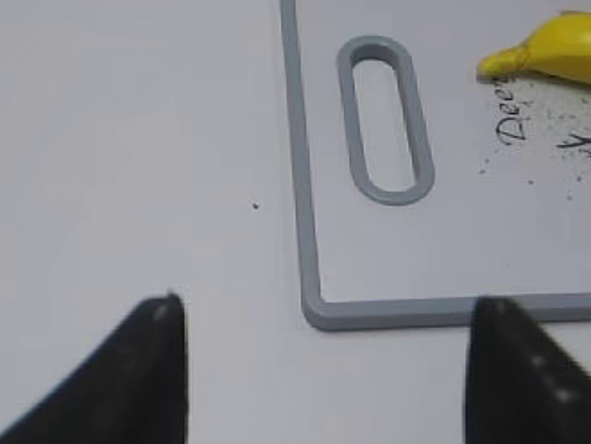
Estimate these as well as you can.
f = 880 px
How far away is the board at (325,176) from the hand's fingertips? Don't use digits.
Thirty centimetres

